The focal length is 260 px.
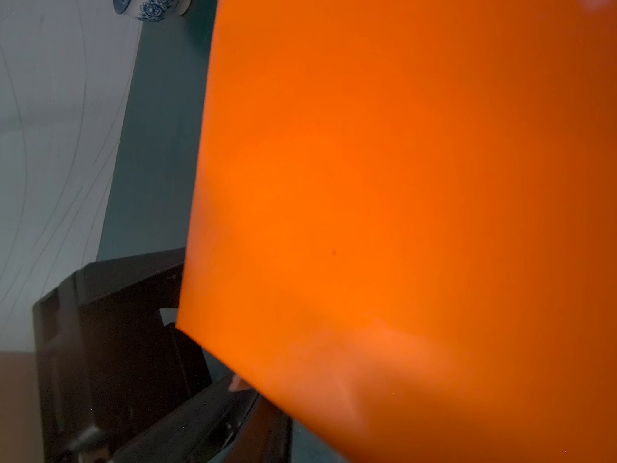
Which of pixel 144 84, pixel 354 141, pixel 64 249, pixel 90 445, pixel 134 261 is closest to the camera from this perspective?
pixel 354 141

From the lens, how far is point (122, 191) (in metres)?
0.445

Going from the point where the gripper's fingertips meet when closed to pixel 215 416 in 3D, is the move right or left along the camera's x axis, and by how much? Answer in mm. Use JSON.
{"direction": "left", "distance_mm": 43}

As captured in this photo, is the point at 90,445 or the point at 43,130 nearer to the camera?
the point at 90,445

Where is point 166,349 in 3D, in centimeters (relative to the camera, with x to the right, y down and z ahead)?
(-7.6, 6.0, 14.8)

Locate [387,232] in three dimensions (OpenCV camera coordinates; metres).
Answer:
(0.017, 0.000, 0.055)

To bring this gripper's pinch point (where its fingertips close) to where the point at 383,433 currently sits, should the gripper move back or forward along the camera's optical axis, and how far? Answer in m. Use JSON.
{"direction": "back", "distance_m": 0.034}

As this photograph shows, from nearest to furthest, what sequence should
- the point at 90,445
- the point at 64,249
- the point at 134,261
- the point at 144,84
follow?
the point at 90,445
the point at 134,261
the point at 144,84
the point at 64,249

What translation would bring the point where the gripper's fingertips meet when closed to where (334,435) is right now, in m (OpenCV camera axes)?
(0.001, 0.002, -0.027)

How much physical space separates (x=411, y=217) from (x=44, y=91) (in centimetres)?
59.7

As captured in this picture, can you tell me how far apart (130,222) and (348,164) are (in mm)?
442

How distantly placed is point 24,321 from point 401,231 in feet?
2.310

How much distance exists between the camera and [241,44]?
86 millimetres

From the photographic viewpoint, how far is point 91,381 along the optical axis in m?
0.113

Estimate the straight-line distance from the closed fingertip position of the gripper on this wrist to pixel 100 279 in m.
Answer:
0.111

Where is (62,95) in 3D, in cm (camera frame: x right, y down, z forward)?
(-38.9, -20.3, 43.4)

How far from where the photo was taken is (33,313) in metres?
0.141

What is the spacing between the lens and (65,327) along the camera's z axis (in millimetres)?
126

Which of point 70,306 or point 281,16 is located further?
point 70,306

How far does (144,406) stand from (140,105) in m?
0.444

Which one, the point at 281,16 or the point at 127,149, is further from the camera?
the point at 127,149

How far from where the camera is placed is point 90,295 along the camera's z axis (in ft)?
0.414

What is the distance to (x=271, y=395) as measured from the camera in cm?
7.6

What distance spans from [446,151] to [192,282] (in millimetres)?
101

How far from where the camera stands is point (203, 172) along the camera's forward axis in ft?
0.327

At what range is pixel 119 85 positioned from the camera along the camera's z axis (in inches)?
18.53

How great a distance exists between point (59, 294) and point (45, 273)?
0.510 metres
